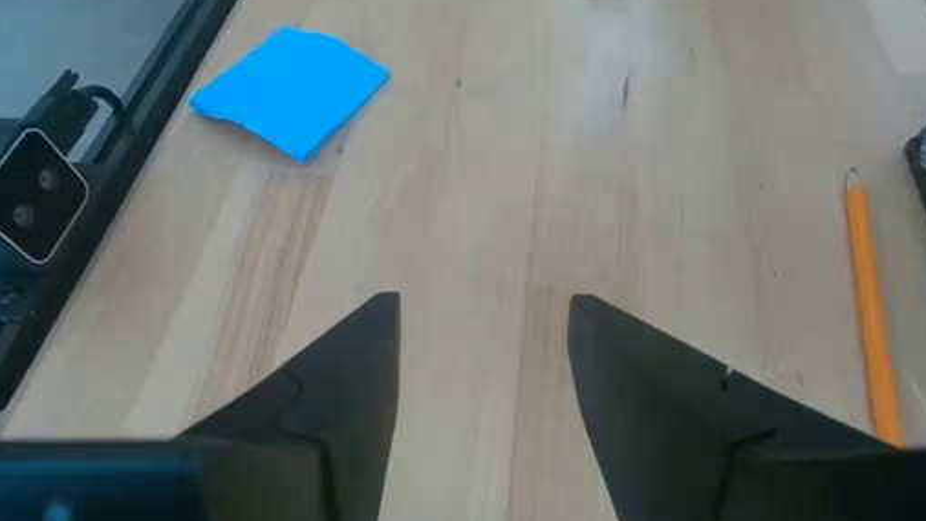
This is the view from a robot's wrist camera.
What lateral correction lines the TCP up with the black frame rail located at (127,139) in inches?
left by 6.4
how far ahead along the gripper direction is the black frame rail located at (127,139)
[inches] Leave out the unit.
7.3
